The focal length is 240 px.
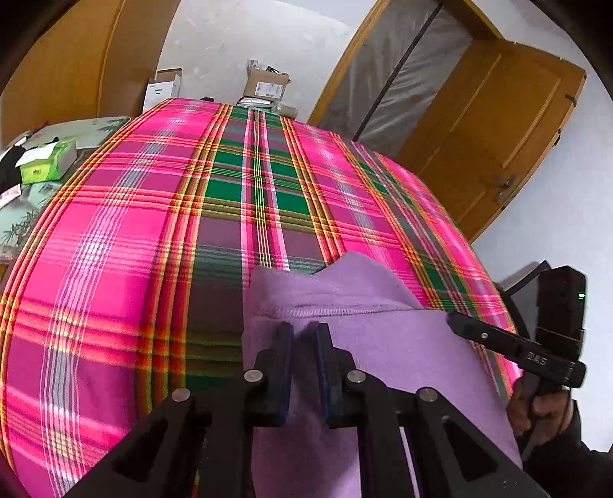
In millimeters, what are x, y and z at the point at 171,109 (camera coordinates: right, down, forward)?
(-250, -300, 316)

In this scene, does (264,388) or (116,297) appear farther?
(116,297)

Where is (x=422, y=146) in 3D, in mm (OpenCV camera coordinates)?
(843, -876, 1374)

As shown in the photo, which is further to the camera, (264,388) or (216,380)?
(216,380)

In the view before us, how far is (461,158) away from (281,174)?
51.76 inches

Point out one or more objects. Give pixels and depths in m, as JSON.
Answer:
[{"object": "bed", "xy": [115, 238], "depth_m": 0.137}, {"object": "lilac garment", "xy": [383, 345], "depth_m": 0.136}]

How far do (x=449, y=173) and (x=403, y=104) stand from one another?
0.694m

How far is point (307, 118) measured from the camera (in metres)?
1.150

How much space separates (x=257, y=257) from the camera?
18.6 cm

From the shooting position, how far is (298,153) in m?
0.357

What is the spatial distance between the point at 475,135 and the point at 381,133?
763 mm

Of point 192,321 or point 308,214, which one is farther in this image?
point 308,214

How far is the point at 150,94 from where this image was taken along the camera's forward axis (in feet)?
2.415

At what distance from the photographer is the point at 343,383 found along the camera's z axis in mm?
75

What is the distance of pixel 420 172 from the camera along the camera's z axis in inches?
54.19

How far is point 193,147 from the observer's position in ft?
0.833

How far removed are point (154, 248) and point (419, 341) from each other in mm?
205

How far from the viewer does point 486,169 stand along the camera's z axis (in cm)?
87.5
